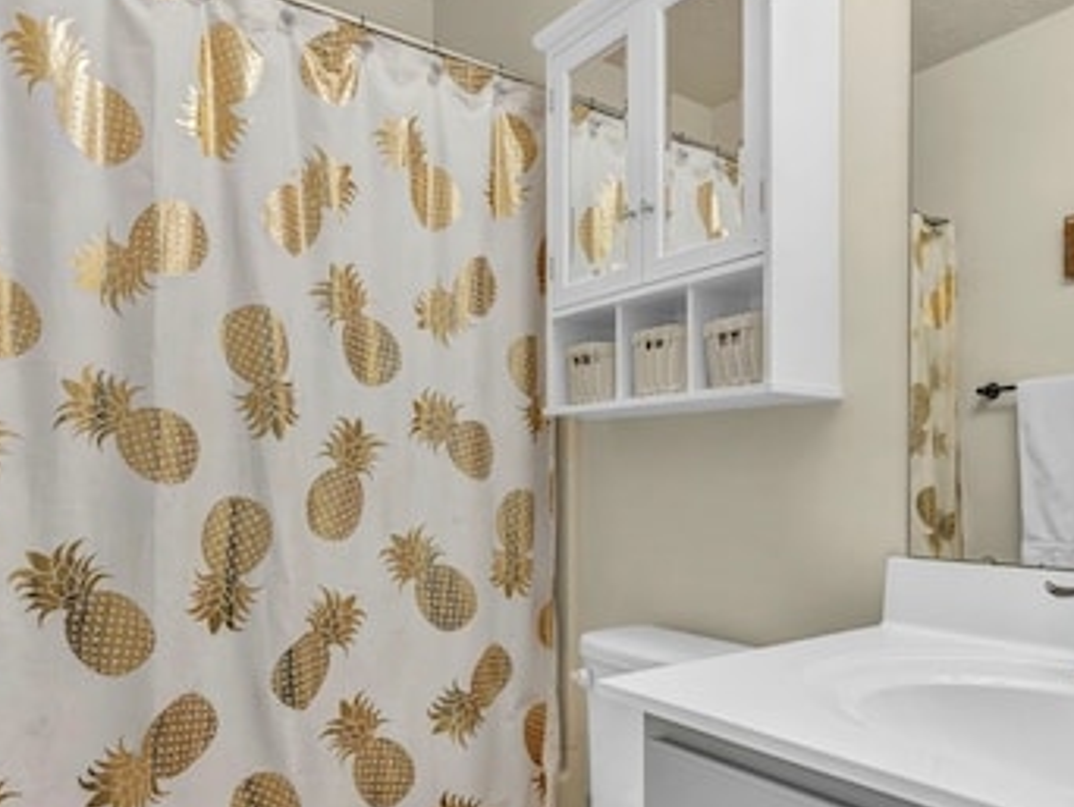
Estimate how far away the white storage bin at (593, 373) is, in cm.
159.9
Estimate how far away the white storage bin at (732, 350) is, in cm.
130.2
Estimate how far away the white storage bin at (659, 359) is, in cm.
144.4
